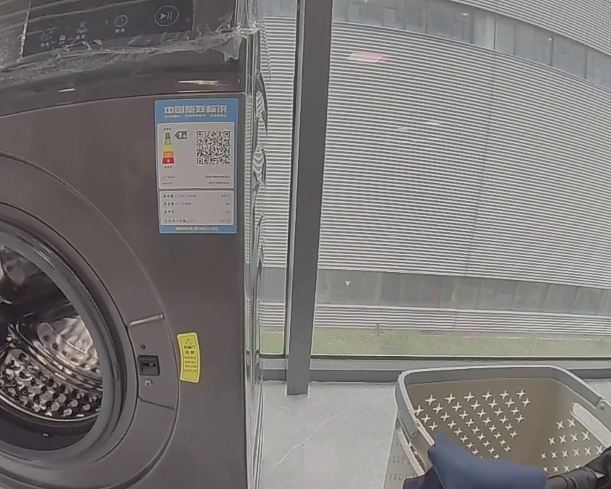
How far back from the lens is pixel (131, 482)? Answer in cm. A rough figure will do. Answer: 38 centimetres.
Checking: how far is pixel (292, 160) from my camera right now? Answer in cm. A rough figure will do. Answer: 96 centimetres.
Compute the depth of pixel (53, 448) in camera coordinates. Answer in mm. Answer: 373 millimetres.
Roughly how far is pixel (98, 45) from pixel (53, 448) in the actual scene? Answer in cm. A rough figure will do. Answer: 46 centimetres.
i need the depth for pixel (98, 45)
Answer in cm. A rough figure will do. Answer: 27 centimetres.
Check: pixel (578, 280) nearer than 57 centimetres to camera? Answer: No.
